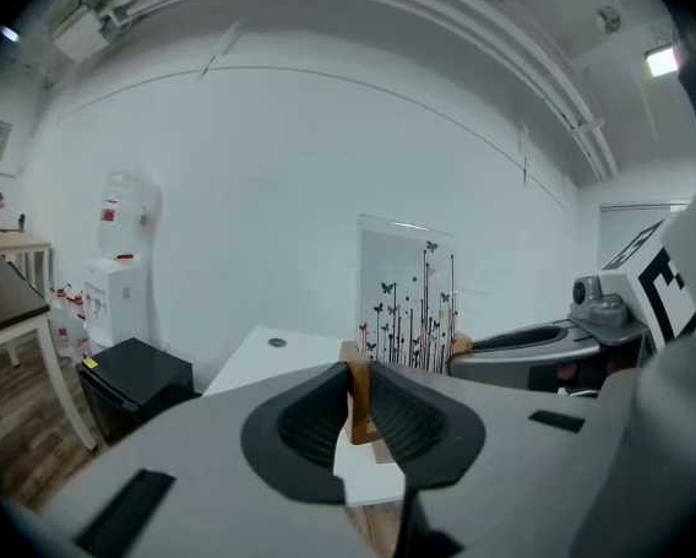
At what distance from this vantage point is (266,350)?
1.890ft

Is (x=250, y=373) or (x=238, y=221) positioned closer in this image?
(x=250, y=373)

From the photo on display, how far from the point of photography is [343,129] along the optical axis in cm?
80.9

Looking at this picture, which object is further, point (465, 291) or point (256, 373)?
point (465, 291)

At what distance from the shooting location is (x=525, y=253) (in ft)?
3.588

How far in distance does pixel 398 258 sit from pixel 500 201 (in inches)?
56.86

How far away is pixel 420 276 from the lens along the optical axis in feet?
0.388

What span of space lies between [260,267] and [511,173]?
5.925 ft

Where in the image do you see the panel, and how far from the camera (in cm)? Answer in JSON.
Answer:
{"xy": [406, 293], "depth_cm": 11.6}

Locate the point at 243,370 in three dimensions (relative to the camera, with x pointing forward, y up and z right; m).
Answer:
(0.451, -0.256, -0.290)

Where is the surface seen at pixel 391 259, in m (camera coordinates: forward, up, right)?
(0.113, 0.012, 0.027)

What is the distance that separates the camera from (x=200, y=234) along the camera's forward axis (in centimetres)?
80.8

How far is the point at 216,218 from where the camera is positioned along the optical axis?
2.650 feet

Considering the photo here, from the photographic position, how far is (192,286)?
2.763ft

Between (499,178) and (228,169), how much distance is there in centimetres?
169.3

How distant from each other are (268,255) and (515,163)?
1.840 metres

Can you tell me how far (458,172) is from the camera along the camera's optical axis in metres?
0.922

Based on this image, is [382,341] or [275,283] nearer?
[382,341]
